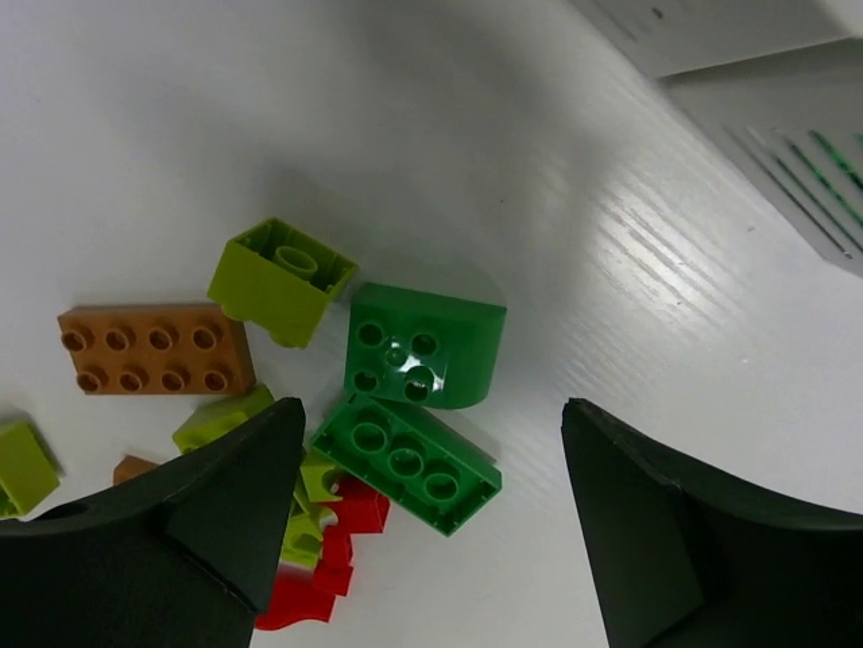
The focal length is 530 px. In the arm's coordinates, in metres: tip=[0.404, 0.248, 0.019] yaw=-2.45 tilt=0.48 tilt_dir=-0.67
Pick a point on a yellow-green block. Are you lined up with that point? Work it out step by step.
Yellow-green block: pixel (28, 475)
Going straight down, the gripper lands at: (437, 378)
Offset right in the picture ≈ -0.164 m
Offset up in the picture ≈ -0.055 m
Picture right, in the arm's axes = (cos(yaw), sin(yaw)) = (cos(-2.45), sin(-2.45)) = (-0.770, -0.638)
Picture up, in the arm's axes = (-sin(yaw), cos(yaw)) = (0.638, -0.770)
Move = offset right * picture right + offset up * picture up = -0.164 * (-0.770, -0.638) + (-0.055) * (0.638, -0.770) = (0.091, 0.147) m
Target = tip + move = (0.404, 0.248) + (0.091, 0.147) = (0.495, 0.395) m
Distance to move = sqrt(0.091^2 + 0.147^2) = 0.173 m
Lined up (within 0.02 m)? 0.173 >= 0.02, so no
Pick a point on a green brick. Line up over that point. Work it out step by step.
Green brick: pixel (391, 444)
Going straight down, the gripper lands at: (437, 378)
Offset right in the picture ≈ -0.018 m
Offset up in the picture ≈ -0.034 m
Picture right, in the arm's axes = (cos(yaw), sin(yaw)) = (cos(-2.45), sin(-2.45)) = (-0.770, -0.638)
Picture up, in the arm's axes = (-sin(yaw), cos(yaw)) = (0.638, -0.770)
Move = offset right * picture right + offset up * picture up = -0.018 * (-0.770, -0.638) + (-0.034) * (0.638, -0.770) = (-0.008, 0.038) m
Target = tip + move = (0.404, 0.248) + (-0.008, 0.038) = (0.396, 0.286) m
Distance to move = sqrt((-0.008)^2 + 0.038^2) = 0.039 m
Lined up before the move (within 0.02 m)? 0.039 >= 0.02, so no
